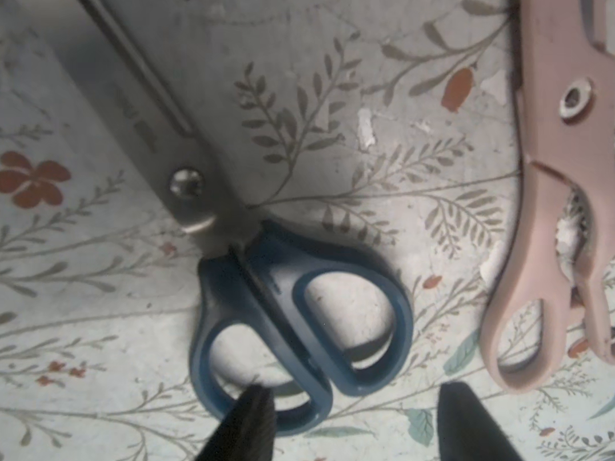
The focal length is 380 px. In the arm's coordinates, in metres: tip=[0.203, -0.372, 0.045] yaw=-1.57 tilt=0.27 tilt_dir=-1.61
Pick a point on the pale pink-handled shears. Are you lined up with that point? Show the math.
Pale pink-handled shears: pixel (568, 128)
Where the gripper would land: (329, 324)
Offset right in the picture ≈ 0.066 m
Offset up in the picture ≈ 0.053 m
Picture right, in the arm's axes = (cos(yaw), sin(yaw)) = (cos(-1.57), sin(-1.57)) = (0.001, -1.000)
Picture up, in the arm's axes = (-sin(yaw), cos(yaw)) = (1.000, 0.001)
Move = offset right * picture right + offset up * picture up = 0.066 * (0.001, -1.000) + 0.053 * (1.000, 0.001) = (0.053, -0.066) m
New position = tip + move = (0.203, -0.372) + (0.053, -0.066) = (0.256, -0.438) m
Length of the move = sqrt(0.053^2 + (-0.066)^2) = 0.085 m
Lined up (within 0.02 m)? 0.085 >= 0.02, so no
